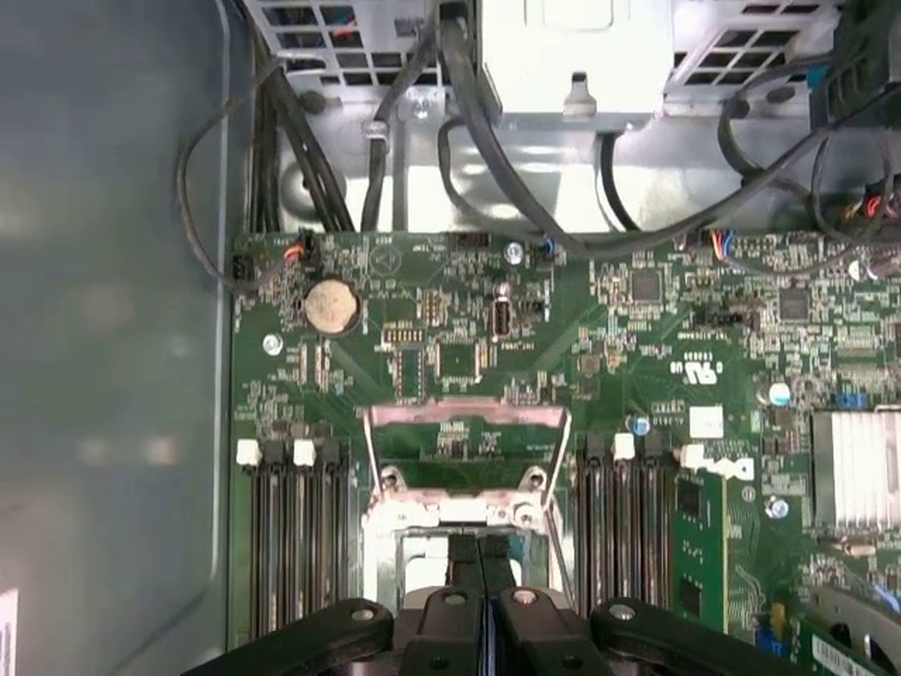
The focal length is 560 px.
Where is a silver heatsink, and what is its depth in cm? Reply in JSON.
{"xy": [855, 444], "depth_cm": 20.0}
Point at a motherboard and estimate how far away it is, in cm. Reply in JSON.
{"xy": [670, 421], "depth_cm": 21.5}
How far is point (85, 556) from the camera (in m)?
0.134
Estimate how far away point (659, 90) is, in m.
0.140
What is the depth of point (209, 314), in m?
0.205
